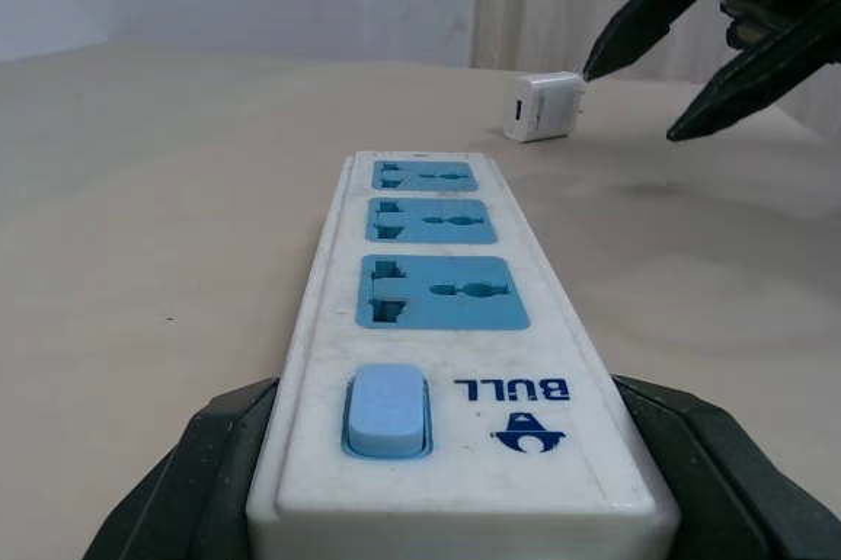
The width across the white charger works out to 47 mm.
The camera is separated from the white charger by 355 mm.
